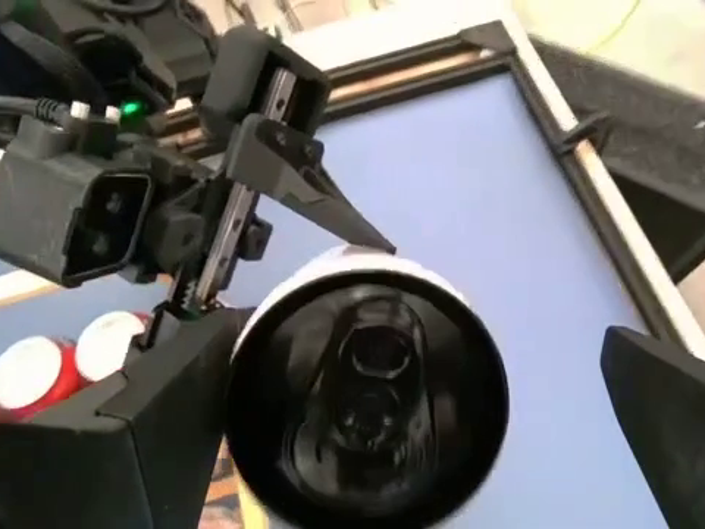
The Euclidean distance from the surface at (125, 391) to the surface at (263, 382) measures 31 mm.
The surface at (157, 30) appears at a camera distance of 440 mm.
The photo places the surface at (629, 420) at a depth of 95 mm.
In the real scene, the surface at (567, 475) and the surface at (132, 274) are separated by 393 mm, point to point.
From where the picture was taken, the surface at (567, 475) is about 412 mm away.
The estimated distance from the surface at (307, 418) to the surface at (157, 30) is 447 mm.
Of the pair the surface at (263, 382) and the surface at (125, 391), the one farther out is the surface at (263, 382).
